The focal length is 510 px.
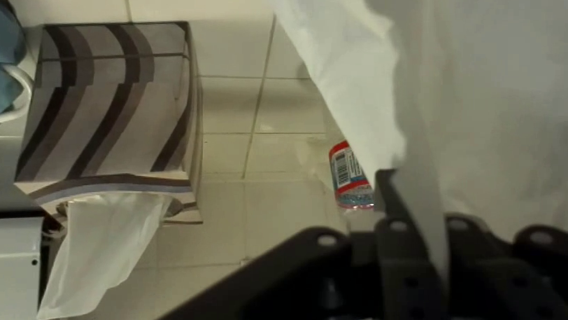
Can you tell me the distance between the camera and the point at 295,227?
689 millimetres

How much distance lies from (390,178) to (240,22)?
0.29 metres

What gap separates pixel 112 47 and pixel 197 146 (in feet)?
0.32

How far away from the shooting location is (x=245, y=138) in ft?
1.98

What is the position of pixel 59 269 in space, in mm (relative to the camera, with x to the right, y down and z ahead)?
(-151, 74, 358)

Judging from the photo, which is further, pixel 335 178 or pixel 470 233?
pixel 335 178

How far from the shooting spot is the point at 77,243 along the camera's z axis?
36.0 cm

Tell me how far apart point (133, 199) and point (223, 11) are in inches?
6.30

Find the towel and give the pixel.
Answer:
(523, 61)

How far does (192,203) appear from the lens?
1.311 feet

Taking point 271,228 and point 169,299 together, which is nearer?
point 169,299

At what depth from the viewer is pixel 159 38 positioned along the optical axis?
15.60 inches

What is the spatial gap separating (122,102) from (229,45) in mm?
117

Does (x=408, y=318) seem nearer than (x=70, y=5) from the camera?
Yes

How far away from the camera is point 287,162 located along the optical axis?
2.210 feet

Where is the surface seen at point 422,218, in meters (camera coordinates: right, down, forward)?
(0.036, 0.015, 0.132)

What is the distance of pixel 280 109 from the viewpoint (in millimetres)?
549

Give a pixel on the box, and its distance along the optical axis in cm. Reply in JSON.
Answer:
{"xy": [103, 116], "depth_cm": 36.1}

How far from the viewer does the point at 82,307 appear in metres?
0.34
